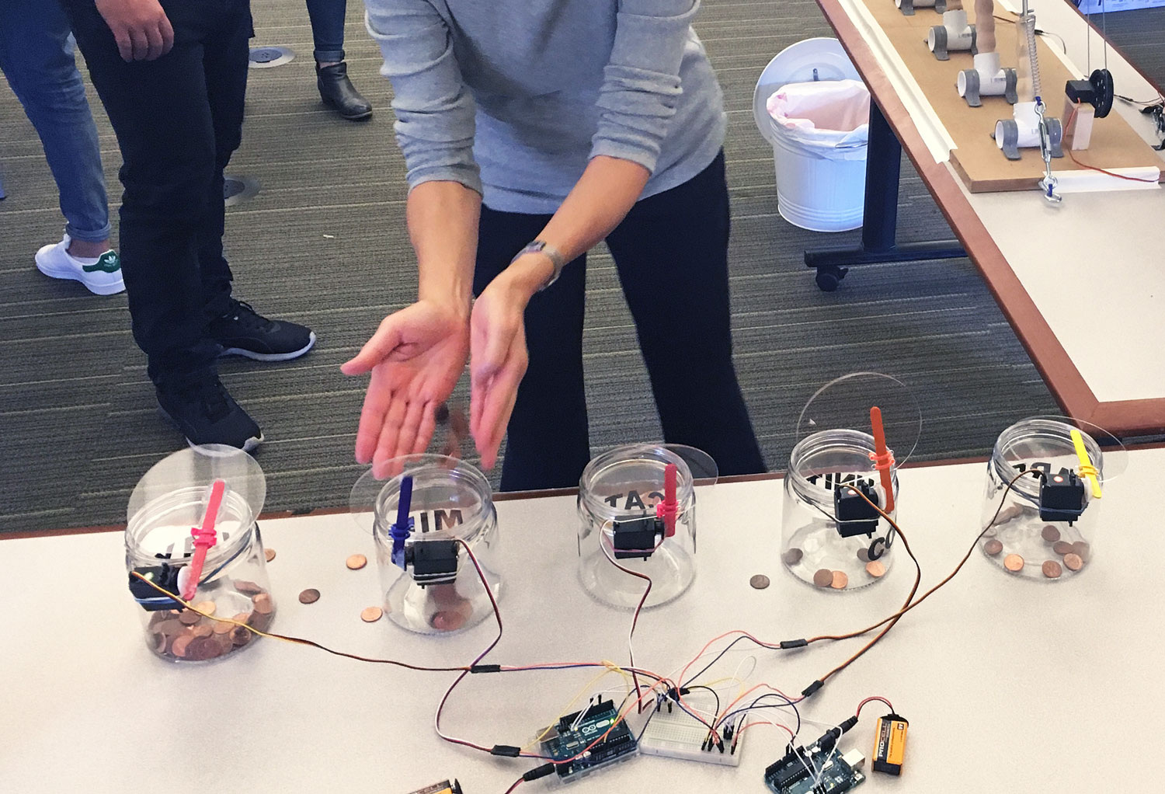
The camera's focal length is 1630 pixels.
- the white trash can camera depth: 2.81 m
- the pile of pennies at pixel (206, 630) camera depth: 1.38 m
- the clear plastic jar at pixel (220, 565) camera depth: 1.37 m
